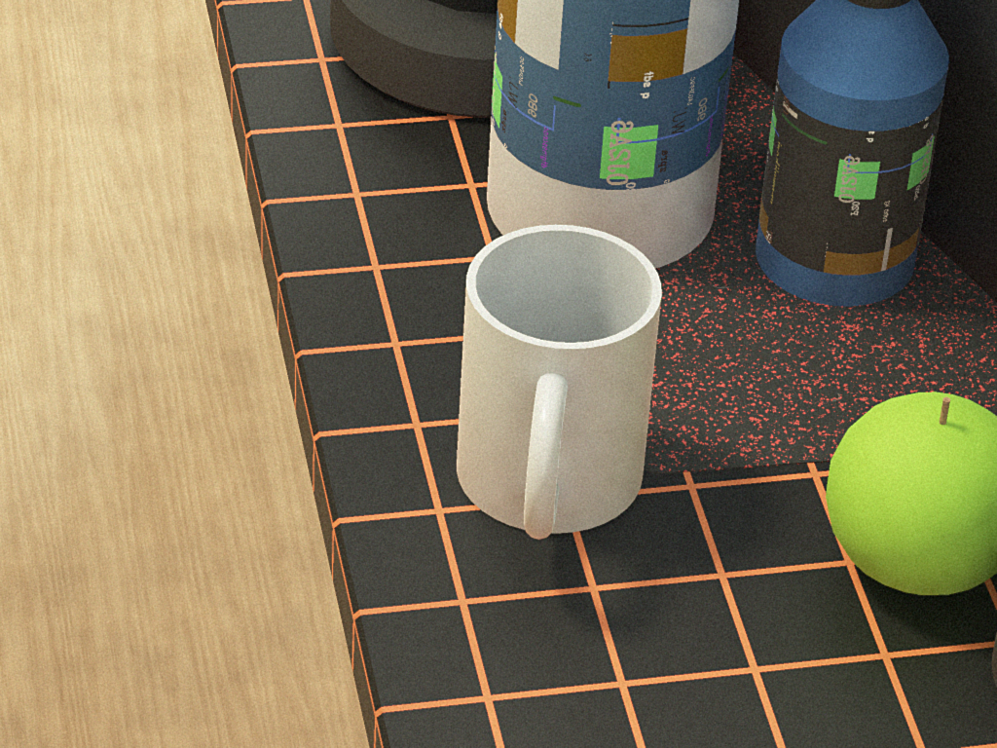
what is distance between the mug near (556,399) and pixel (291,126)
Answer in feet. Tell me briefly.
That's roughly 0.9 feet.
which is nearer, the mug near (556,399) or pixel (189,291)
Tell me briefly.
Looks like the mug near (556,399).
How far is pixel (572,394) from where the picture was taken (feet)? Tell me briefly.
I'd say 3.6 feet.
